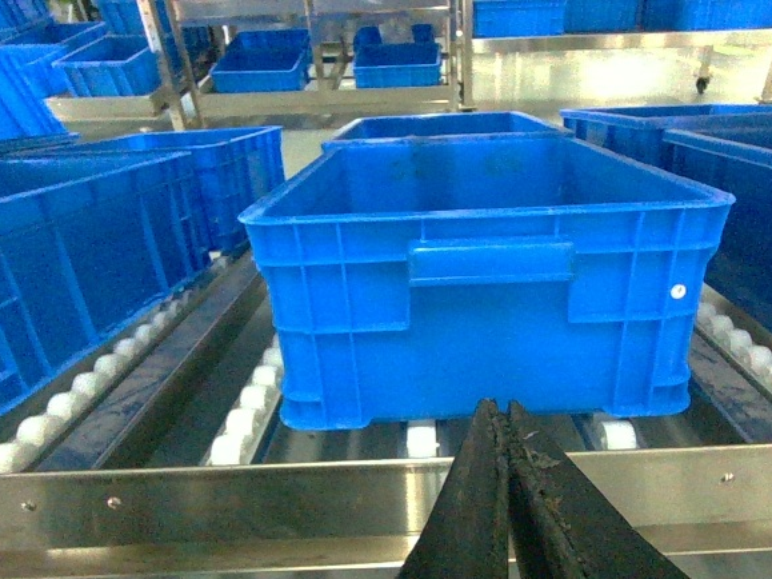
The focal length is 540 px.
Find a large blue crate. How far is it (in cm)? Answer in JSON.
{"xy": [443, 274], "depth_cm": 32.9}
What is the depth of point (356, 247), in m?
0.334
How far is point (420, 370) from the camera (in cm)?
37.9
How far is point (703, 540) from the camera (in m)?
0.361
